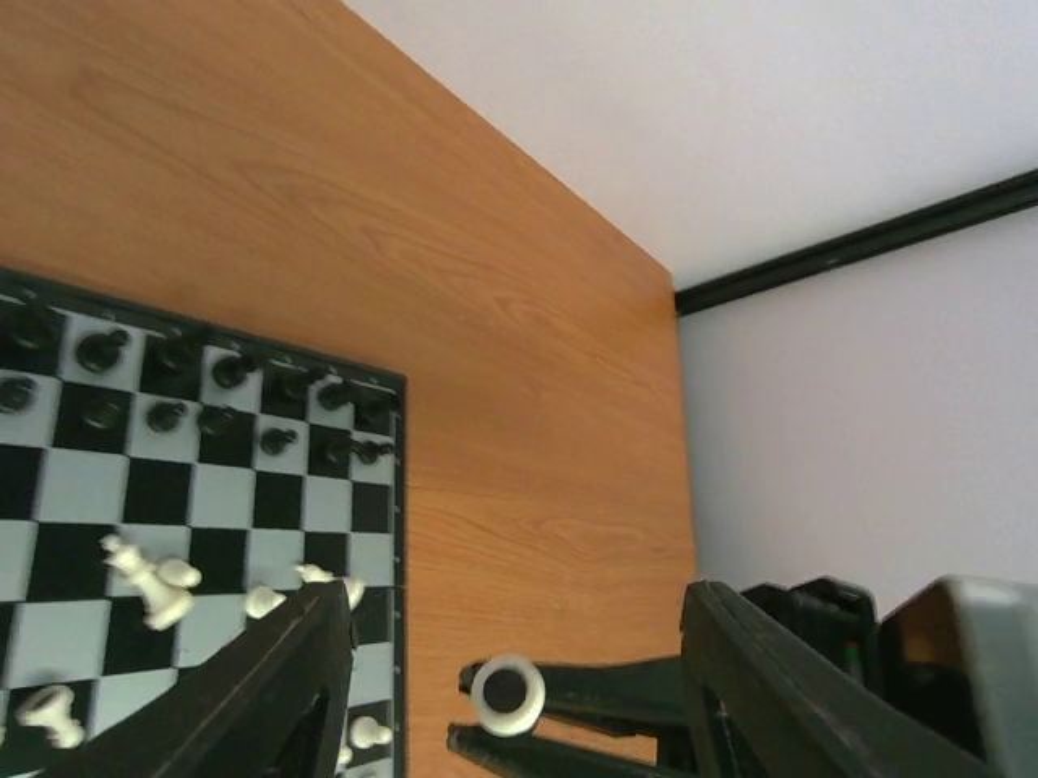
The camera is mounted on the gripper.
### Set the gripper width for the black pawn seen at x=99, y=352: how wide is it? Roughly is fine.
20 mm

